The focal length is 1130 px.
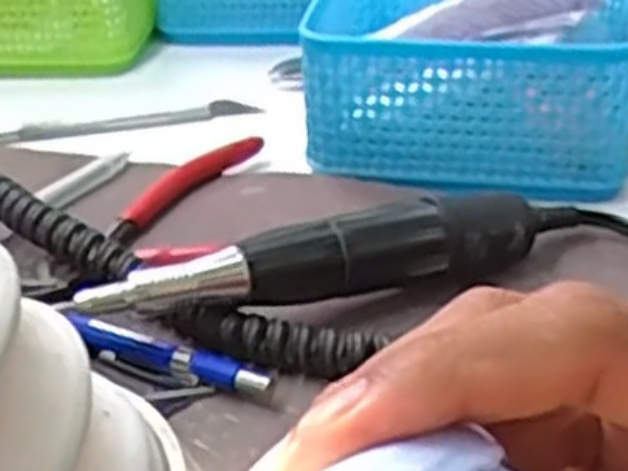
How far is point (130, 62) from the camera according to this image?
57.6 cm

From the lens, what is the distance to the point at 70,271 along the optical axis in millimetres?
386

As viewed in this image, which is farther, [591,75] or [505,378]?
[591,75]

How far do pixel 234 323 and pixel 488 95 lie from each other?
0.14 m

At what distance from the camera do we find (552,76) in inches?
16.38

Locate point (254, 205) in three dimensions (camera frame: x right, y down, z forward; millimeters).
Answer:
(-24, -12, 448)

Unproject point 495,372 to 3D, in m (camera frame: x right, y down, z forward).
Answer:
(0.026, 0.020, 0.164)

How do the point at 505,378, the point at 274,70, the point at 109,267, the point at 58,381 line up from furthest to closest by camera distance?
the point at 274,70 → the point at 109,267 → the point at 505,378 → the point at 58,381

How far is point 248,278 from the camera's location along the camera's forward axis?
1.138 feet

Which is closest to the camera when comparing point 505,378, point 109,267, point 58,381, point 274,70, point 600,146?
point 58,381

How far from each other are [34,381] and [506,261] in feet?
0.96

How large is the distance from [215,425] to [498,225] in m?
0.12

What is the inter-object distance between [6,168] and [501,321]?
36.4 cm

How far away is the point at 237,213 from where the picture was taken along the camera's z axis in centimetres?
44.4

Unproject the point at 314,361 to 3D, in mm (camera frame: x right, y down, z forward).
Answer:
(0, 38, 341)

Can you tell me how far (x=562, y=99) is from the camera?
42.1cm

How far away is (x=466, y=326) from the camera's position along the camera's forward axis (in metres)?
0.17

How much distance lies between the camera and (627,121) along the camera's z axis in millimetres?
423

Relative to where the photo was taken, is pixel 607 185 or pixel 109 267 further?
pixel 607 185

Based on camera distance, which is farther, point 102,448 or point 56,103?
point 56,103

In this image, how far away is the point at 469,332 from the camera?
168 mm

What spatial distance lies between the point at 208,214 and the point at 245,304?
0.316 feet

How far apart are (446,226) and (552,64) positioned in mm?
84
